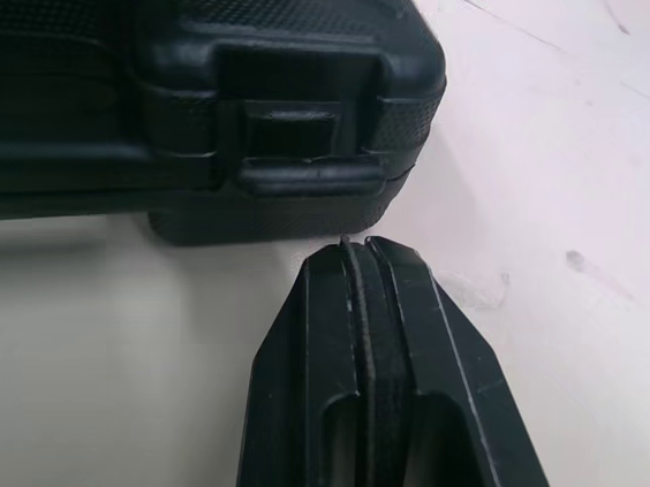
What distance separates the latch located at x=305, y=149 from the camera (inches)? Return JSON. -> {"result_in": 3.8}
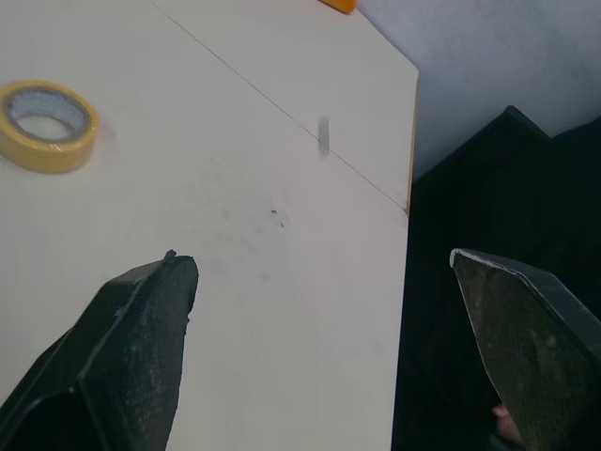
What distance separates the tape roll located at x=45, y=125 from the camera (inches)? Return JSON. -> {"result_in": 8.1}
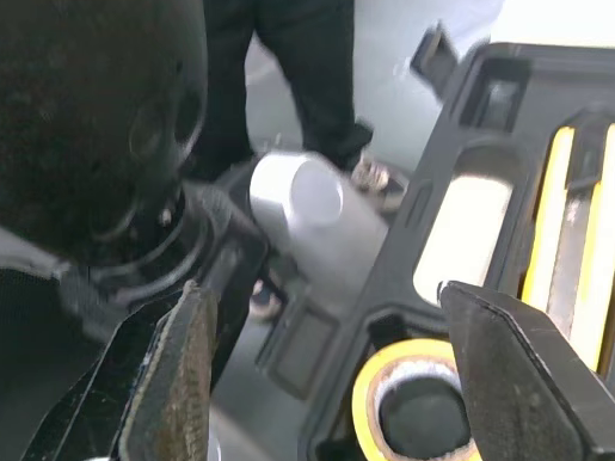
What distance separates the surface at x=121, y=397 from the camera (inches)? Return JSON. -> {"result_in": 2.3}
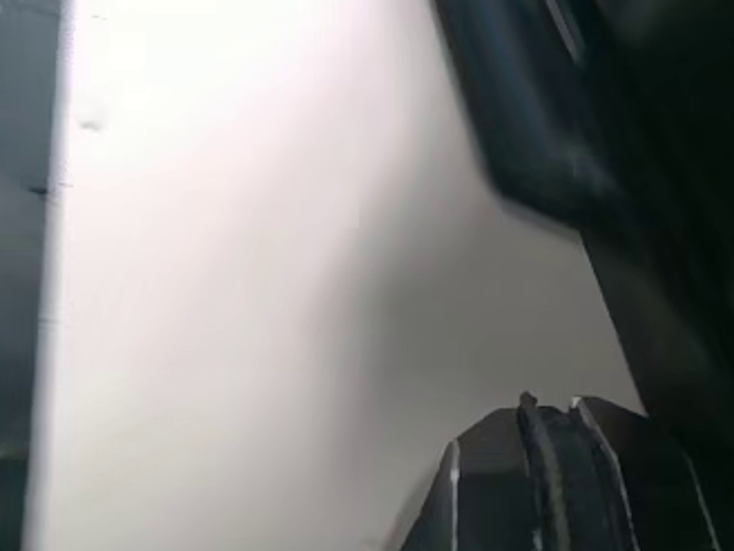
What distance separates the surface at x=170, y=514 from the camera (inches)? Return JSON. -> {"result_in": 3.8}
